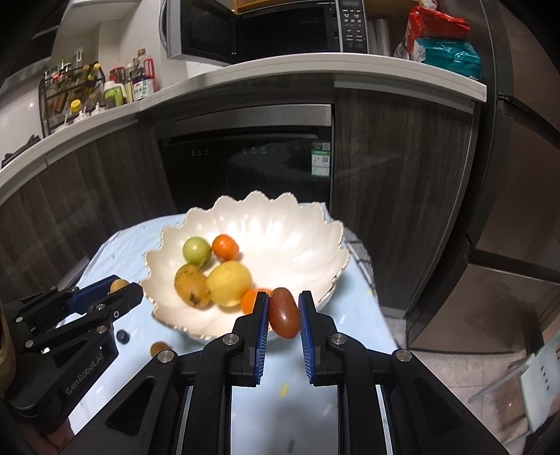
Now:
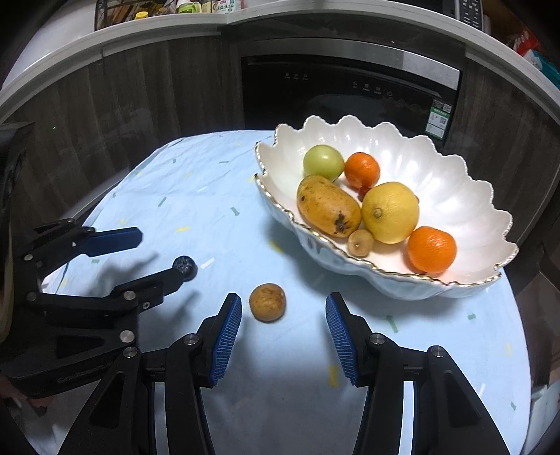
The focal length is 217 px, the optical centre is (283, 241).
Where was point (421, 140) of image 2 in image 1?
[284, 198]
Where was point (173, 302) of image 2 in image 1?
[119, 355]
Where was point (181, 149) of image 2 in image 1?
[117, 245]
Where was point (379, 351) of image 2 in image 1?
on the gripper
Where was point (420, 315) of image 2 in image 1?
hidden
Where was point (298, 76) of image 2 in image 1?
[202, 152]
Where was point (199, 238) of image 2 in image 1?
[129, 316]
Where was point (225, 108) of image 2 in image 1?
[154, 188]
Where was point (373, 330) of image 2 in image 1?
hidden
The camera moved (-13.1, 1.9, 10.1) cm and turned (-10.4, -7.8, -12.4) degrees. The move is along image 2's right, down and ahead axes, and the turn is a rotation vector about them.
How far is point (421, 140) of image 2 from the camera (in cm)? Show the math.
Same point in image 1: (284, 198)
Lens distortion: too large to triangulate
Depth ≈ 24.7 cm
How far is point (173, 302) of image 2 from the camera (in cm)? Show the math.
Same point in image 1: (119, 355)
Lens distortion: too large to triangulate
Depth ≈ 15.3 cm
